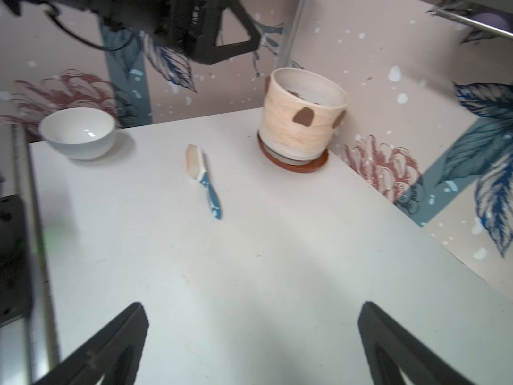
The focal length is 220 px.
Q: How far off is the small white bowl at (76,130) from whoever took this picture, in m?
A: 0.45
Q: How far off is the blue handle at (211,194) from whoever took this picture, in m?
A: 0.44
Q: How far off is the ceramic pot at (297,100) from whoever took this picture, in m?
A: 0.46
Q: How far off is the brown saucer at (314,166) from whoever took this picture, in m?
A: 0.59
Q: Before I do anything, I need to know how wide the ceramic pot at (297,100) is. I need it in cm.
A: 18
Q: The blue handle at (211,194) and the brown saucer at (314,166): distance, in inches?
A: 12
